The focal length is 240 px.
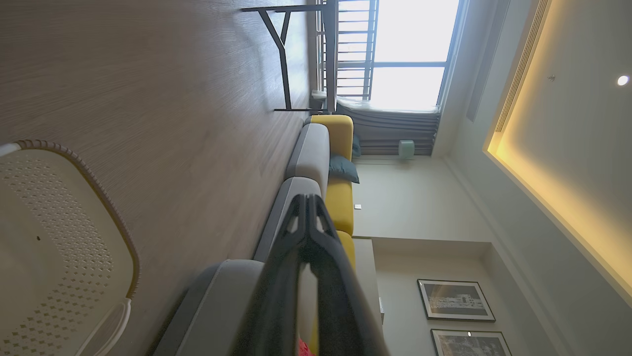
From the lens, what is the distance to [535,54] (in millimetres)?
2277

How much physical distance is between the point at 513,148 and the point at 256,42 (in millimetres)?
2791

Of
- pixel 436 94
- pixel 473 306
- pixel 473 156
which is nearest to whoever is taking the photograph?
pixel 473 306

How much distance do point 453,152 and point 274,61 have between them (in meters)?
3.00

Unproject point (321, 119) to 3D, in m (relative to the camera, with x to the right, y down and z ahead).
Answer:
(0.079, -0.607, 2.920)

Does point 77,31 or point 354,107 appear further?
point 354,107

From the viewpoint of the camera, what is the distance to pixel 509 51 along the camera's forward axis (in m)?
2.52

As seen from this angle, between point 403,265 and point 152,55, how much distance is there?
260.4 centimetres

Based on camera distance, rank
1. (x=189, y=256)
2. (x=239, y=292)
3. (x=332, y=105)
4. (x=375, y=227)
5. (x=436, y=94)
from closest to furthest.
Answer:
(x=239, y=292)
(x=189, y=256)
(x=332, y=105)
(x=375, y=227)
(x=436, y=94)

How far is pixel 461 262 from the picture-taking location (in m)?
2.44

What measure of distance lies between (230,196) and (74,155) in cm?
81.8

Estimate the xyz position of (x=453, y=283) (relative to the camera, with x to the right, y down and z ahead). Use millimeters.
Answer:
(1312, 1072, 2244)

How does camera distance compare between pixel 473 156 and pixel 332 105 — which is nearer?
pixel 332 105

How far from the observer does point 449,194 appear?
2967 mm

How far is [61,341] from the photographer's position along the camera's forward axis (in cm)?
32.6

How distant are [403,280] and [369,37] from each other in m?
3.00

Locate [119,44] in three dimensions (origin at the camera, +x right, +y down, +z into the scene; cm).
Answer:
(-44.7, -28.7, 53.7)

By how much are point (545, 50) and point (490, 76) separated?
65.8cm

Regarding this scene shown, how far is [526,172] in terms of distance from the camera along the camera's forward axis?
92.97 inches

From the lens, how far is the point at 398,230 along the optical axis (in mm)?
2554

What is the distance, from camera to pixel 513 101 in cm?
253.3

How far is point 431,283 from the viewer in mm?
2259
